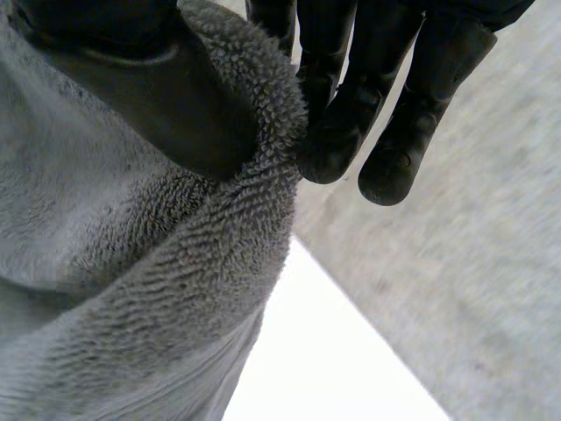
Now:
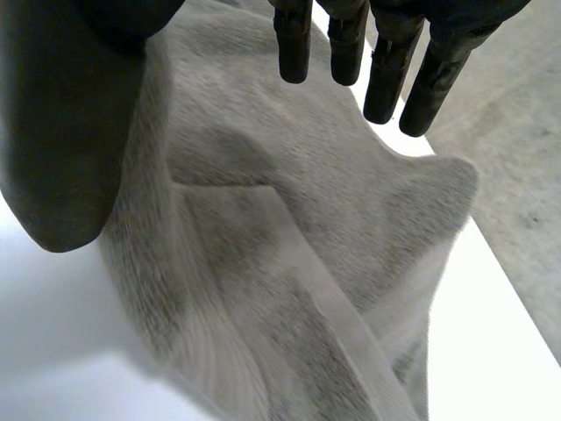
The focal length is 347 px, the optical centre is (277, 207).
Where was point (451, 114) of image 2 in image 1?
[304, 210]
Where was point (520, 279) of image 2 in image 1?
[388, 336]
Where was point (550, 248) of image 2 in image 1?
[399, 306]
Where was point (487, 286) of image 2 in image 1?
[357, 357]
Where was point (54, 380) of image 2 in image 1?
out of view
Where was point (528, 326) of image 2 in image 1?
[401, 377]
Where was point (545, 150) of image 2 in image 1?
[373, 230]
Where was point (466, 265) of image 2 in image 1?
[334, 346]
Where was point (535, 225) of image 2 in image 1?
[384, 291]
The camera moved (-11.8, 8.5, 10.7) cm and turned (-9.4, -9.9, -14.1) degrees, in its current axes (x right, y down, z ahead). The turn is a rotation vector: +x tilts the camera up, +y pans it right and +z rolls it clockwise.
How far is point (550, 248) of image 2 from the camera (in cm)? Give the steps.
In image 1: (399, 306)
Lens distortion: small
With the camera's turn undone = (399, 306) rotated by (9.4, 9.9, 14.1) degrees = (441, 287)
Parallax in x = 441 - 550 = -109 px
Pixels from centre = 441 - 277 = 164 px
Depth = (focal length * move right - pixels from centre * move ahead) / parallax = (347 * (-11.8) - 164 * 10.7) / (-109) = (-4094.6 - 1754.8) / (-109) = -5849.4 / (-109) = 53.7 cm
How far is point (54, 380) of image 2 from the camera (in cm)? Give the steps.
In image 1: out of view, so can't triangulate
Depth by eye ≈ 16.6 cm
